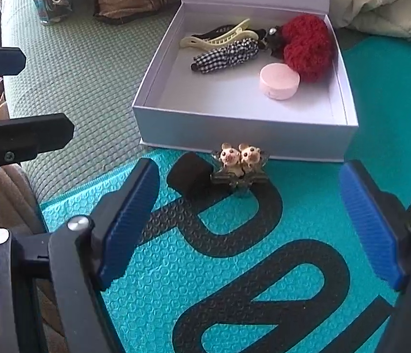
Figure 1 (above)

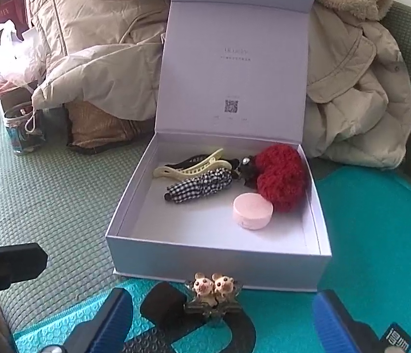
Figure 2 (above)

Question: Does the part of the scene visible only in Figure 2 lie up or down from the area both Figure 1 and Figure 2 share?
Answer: up

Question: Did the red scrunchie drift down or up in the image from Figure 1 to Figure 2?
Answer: down

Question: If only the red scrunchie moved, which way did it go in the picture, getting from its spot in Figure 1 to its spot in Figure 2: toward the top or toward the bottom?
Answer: toward the bottom

